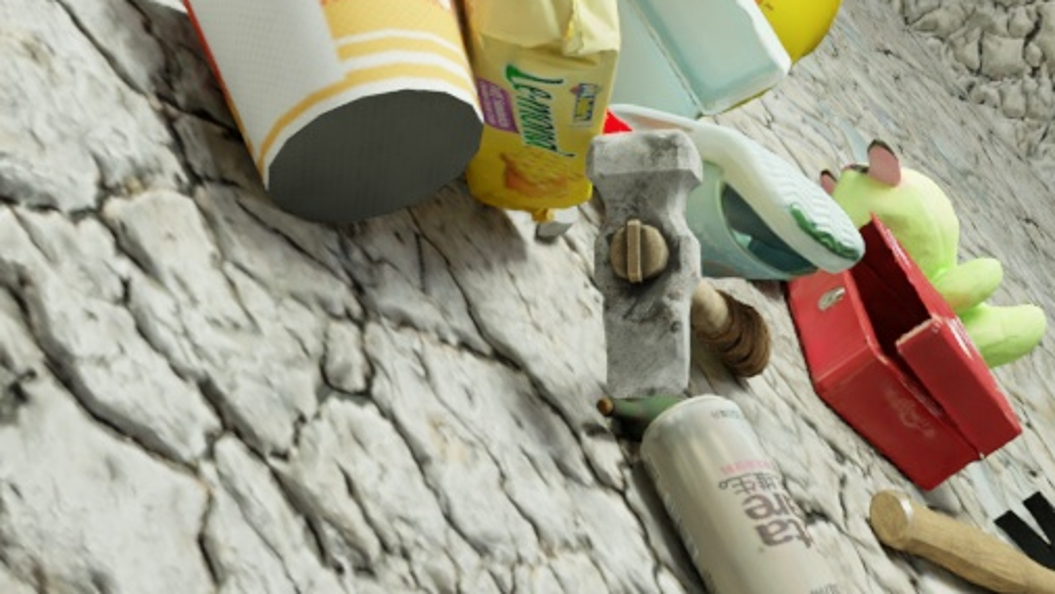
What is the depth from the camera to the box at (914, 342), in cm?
129.4
